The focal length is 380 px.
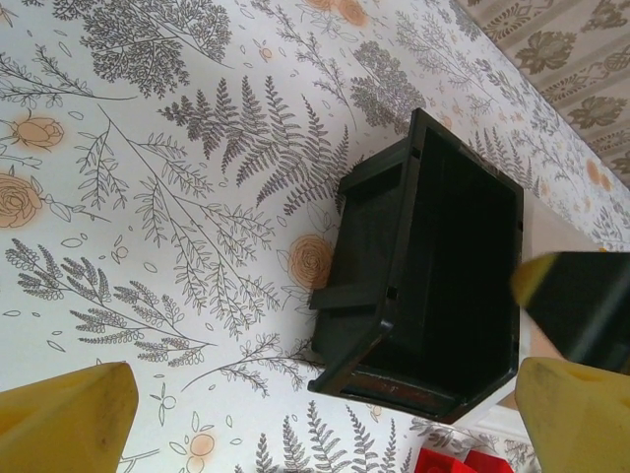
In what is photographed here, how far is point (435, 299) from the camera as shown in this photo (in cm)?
31.5

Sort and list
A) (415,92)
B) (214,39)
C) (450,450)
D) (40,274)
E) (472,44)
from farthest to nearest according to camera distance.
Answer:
(472,44) > (415,92) > (450,450) > (214,39) > (40,274)

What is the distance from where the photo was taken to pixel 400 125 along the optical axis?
35.3cm

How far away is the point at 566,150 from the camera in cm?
54.0

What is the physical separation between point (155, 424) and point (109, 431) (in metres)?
0.13

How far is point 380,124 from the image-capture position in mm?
338

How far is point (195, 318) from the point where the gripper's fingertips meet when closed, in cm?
14.6

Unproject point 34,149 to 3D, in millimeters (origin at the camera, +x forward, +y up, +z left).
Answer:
(194, 45, 145)

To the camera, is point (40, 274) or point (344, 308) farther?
point (344, 308)

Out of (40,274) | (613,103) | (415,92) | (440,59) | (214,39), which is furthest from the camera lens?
(613,103)

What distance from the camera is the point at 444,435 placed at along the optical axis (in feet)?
1.00

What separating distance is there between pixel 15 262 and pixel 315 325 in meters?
0.17

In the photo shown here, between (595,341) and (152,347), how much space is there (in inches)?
8.46

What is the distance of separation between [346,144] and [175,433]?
232mm

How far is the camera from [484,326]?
268 millimetres

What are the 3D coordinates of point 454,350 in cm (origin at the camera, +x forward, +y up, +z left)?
(28.1, -8.3, -10.0)

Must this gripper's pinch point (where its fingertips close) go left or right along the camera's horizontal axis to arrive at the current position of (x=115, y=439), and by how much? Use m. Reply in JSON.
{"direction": "left", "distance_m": 0.048}

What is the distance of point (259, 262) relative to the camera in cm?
24.8

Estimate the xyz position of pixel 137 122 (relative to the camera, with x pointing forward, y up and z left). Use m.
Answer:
(0.224, 0.067, 0.107)

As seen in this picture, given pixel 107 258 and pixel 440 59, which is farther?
pixel 440 59

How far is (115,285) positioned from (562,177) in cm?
54.9

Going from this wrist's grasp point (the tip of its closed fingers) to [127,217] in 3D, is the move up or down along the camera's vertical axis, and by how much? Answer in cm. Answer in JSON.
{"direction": "up", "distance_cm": 4.5}

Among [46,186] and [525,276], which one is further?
[525,276]

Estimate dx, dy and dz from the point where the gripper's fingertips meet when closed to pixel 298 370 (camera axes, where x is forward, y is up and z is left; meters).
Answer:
(0.154, -0.052, 0.014)

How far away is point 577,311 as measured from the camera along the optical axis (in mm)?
177

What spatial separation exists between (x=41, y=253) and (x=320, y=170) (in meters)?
0.18

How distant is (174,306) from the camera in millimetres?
215
